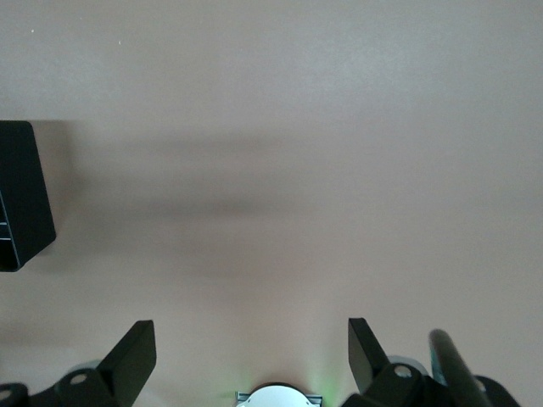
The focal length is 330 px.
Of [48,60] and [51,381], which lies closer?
[48,60]

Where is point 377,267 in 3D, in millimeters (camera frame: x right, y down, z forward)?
(190, 115, 598)

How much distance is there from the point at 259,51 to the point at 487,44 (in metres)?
0.336

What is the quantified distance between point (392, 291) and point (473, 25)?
0.449m

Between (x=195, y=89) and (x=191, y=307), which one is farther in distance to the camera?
(x=191, y=307)

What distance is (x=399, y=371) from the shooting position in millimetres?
103

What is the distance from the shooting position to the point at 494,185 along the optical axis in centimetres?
53.9

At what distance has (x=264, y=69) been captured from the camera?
50.6cm

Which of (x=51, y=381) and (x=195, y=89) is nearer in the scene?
(x=195, y=89)

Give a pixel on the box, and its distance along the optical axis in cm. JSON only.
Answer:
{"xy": [21, 195], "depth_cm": 52.2}

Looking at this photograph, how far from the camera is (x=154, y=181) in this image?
57.4 centimetres

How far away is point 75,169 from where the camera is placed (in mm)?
576

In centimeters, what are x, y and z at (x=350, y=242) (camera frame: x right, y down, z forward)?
(13.8, 6.7, 58.6)

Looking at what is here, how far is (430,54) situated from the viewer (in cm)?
48.6

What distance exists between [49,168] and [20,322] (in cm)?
36.3

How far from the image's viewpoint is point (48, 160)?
0.573 meters

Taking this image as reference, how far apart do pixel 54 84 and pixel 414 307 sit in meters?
0.744

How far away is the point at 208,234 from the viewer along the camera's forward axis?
23.60 inches
